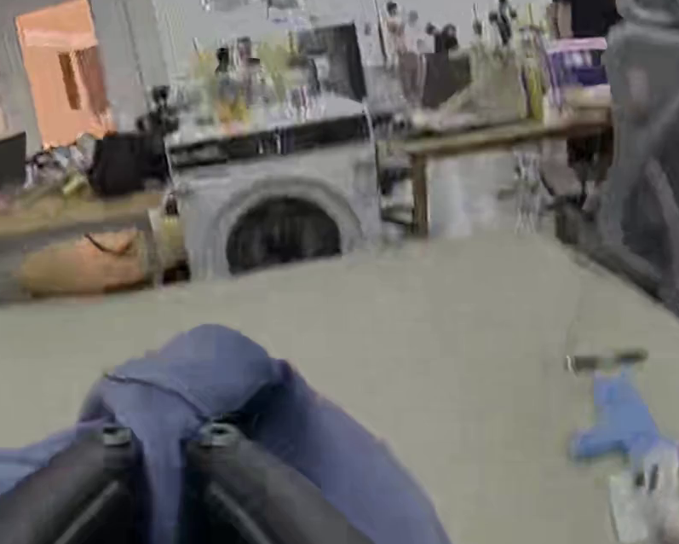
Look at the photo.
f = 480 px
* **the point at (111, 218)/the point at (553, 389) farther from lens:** the point at (111, 218)
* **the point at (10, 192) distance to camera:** 4.4 feet
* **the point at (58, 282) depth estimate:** 4.8 feet
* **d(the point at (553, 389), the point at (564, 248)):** 1.6 feet
